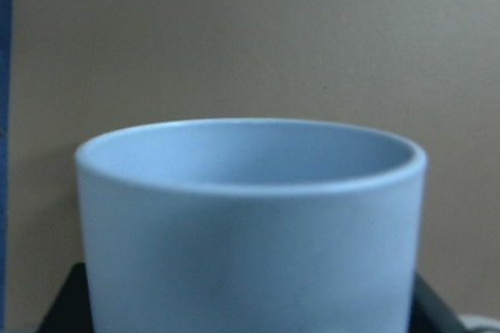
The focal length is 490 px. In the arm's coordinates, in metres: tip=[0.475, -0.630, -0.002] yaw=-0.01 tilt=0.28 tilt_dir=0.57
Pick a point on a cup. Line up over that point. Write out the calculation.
Cup: at (251, 244)
Going straight down, the gripper lands at: (235, 274)
Offset right in the picture: about -0.016 m (measured in the arm's xy plane; from this camera angle, the point appears right of the landing spot)
Offset up in the picture: about 0.026 m
Picture right, in the arm's axes = (cos(yaw), sin(yaw)) = (cos(-0.01), sin(-0.01)) = (1.000, -0.010)
Picture up, in the arm's axes = (-sin(yaw), cos(yaw)) = (0.010, 1.000)
Move = offset right * picture right + offset up * picture up = -0.016 * (1.000, -0.010) + 0.026 * (0.010, 1.000) = (-0.016, 0.026) m
Goal = tip + move = (0.475, -0.630) + (-0.016, 0.026) = (0.459, -0.604) m
Distance to move = sqrt((-0.016)^2 + 0.026^2) = 0.031 m
Lined up to begin with (within 0.02 m)? 0.031 >= 0.02, so no
